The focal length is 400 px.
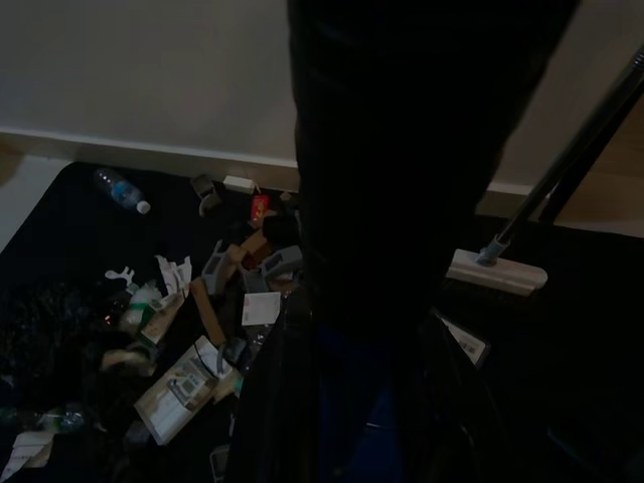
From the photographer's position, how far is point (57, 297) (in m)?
0.71

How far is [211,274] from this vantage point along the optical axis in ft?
2.41

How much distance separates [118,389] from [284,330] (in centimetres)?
72.1

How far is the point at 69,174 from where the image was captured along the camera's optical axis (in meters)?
0.96

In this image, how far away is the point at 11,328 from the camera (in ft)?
2.28

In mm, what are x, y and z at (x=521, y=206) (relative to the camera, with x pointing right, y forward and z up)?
(286, 579, 53)

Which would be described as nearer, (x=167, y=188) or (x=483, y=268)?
(x=483, y=268)

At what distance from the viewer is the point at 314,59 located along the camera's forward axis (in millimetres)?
65

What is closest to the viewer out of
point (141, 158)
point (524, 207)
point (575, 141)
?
point (575, 141)

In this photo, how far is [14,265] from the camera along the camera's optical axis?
854 mm

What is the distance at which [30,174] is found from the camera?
1006 millimetres

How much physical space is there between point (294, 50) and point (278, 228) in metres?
0.71

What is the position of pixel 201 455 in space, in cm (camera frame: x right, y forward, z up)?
(-19.8, 64.5, -34.3)

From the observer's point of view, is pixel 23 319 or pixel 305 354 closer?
pixel 305 354

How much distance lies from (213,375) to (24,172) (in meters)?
0.78

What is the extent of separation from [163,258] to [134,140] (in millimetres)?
277

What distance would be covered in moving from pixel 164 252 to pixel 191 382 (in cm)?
28.4

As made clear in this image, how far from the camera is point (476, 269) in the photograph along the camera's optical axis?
0.72 meters

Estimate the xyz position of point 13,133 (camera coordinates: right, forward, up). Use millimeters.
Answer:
(-732, 936, 259)

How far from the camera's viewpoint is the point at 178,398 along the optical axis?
2.174 ft

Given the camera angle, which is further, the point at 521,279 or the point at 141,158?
the point at 141,158

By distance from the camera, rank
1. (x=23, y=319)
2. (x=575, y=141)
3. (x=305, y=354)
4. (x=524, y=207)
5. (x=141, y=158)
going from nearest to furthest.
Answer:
(x=305, y=354)
(x=575, y=141)
(x=524, y=207)
(x=23, y=319)
(x=141, y=158)

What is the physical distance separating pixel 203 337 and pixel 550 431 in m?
0.58
